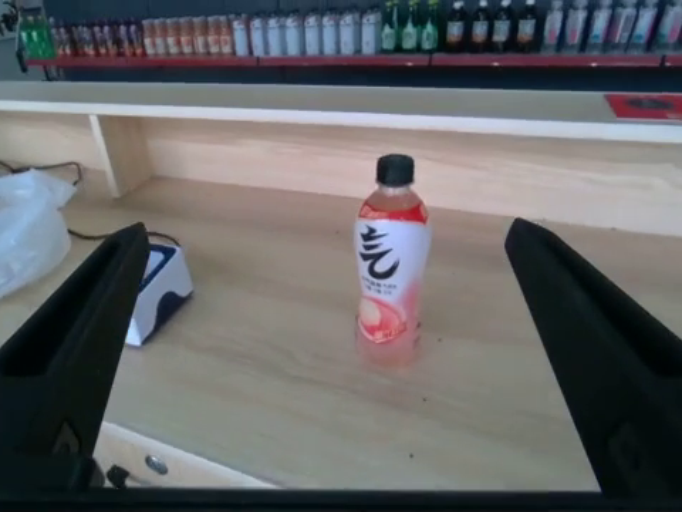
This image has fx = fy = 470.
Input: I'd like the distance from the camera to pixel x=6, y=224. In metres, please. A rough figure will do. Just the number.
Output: 0.56
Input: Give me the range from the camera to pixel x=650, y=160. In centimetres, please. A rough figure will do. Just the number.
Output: 62
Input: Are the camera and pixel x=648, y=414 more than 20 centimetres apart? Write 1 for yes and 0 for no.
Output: 0
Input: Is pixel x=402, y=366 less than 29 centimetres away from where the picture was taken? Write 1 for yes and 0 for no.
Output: 0
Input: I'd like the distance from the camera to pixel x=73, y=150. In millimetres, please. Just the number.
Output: 923
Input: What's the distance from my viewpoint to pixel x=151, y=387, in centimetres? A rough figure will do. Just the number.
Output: 44
